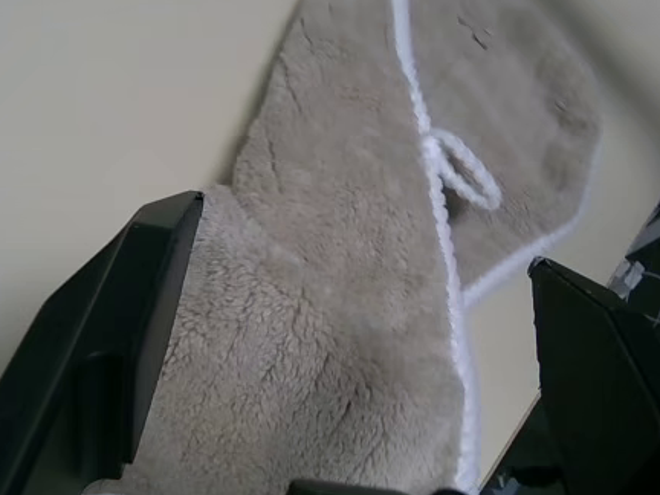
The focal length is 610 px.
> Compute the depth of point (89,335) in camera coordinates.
about 7.8 cm
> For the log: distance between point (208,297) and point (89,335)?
about 12.7 cm
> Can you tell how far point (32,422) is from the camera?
about 6.7 cm
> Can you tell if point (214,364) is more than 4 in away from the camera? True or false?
true
